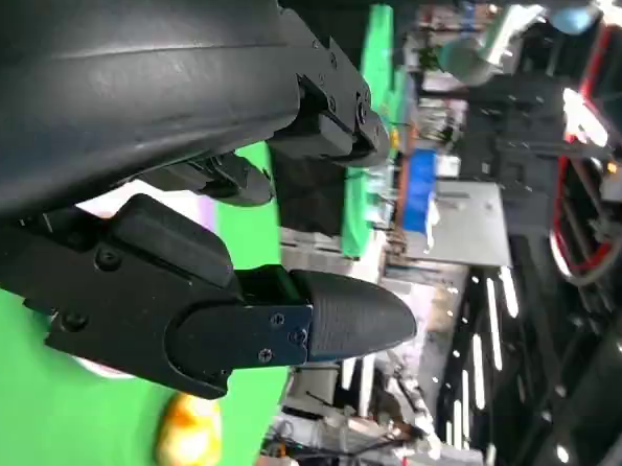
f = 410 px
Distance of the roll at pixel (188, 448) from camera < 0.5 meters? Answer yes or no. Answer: yes
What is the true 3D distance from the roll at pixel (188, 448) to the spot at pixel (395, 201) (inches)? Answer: about 36.6 inches
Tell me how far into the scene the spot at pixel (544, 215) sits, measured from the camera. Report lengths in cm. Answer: about 234.5 centimeters
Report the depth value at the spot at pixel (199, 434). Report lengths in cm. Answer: about 40.8 centimeters
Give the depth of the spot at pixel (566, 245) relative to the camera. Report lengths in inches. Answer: about 217.6 inches
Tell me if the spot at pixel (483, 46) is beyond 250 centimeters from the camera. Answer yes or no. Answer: no
